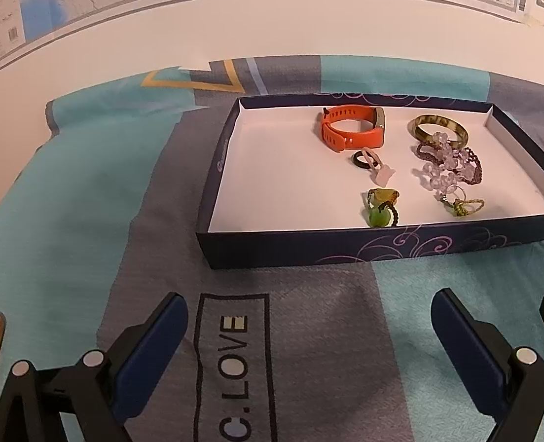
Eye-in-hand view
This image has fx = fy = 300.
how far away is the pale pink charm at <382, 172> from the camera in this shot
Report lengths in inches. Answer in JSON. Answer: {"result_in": 8.7}
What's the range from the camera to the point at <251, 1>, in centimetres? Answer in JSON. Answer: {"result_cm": 30.1}
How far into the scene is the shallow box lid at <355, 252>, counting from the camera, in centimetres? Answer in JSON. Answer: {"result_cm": 16.8}
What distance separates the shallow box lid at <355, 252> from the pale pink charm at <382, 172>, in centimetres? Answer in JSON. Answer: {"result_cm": 8.6}
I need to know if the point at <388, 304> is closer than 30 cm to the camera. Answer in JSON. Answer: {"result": true}
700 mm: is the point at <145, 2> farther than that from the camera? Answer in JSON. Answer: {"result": false}
